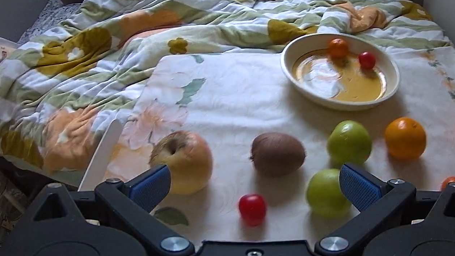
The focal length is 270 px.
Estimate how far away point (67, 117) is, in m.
0.644
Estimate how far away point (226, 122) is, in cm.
36.7
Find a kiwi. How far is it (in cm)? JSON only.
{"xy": [277, 155], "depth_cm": 28.5}
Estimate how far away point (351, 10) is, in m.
0.946
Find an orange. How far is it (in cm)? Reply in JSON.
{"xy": [406, 142], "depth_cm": 28.5}
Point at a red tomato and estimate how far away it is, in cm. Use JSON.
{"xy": [251, 205], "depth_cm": 25.4}
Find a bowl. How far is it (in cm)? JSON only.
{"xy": [307, 43], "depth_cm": 47.0}
